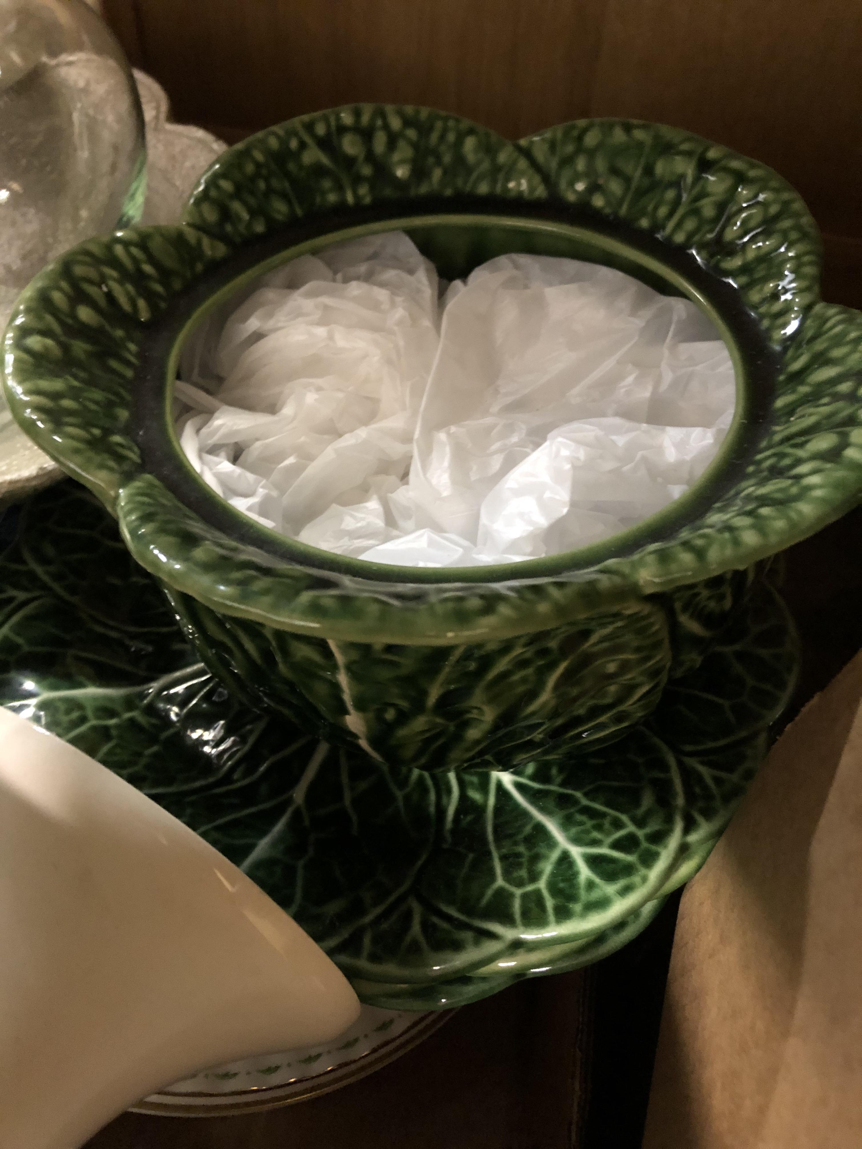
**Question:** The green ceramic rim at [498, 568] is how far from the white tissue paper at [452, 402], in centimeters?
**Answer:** 11.7 cm

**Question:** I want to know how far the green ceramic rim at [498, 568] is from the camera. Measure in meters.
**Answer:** 0.358 m

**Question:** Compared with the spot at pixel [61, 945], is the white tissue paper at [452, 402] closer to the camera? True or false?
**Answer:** false

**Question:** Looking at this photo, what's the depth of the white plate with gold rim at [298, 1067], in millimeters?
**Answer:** 468 mm

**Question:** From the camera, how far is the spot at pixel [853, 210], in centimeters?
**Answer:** 50.9 cm

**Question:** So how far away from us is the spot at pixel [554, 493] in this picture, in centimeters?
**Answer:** 40.9 cm

